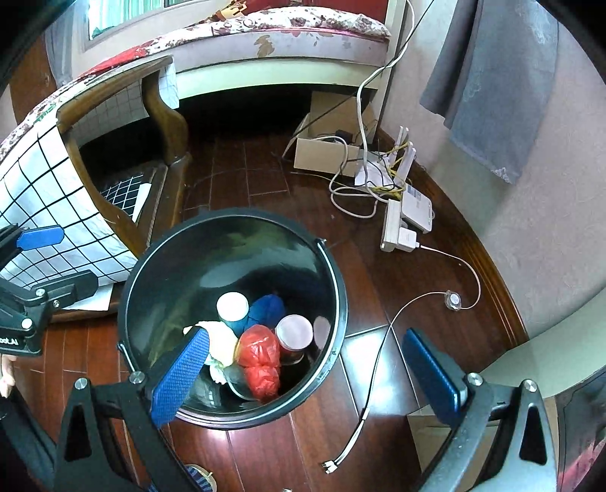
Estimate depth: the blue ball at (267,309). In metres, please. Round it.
It's roughly 0.37m from the lens.
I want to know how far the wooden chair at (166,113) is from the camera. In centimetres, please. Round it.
Somewhere near 47cm.
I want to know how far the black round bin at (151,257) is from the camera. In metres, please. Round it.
The camera is 0.23m from the black round bin at (151,257).
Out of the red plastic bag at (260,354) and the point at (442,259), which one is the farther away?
My answer is the point at (442,259).
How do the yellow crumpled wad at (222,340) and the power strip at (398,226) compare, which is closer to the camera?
The nearer one is the yellow crumpled wad.
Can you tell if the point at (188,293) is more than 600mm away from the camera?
No.
